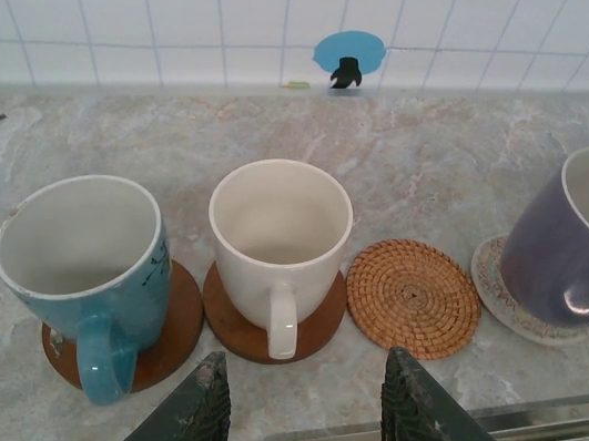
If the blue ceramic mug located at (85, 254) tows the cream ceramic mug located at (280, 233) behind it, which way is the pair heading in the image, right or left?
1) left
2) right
1
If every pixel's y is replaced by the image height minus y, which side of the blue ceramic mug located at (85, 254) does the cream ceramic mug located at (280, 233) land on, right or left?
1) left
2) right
2
